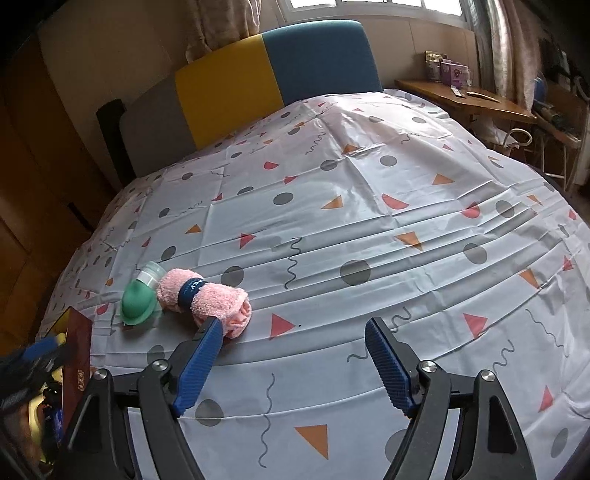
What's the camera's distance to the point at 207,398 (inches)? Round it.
The camera is 7 in from the point at 207,398.

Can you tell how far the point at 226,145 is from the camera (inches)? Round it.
26 in.

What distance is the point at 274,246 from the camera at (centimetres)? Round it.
I'd say 27 cm.

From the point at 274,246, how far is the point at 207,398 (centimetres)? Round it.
About 19 cm.

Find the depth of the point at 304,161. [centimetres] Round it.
I'd estimate 38 cm.

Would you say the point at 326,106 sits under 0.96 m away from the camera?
Yes

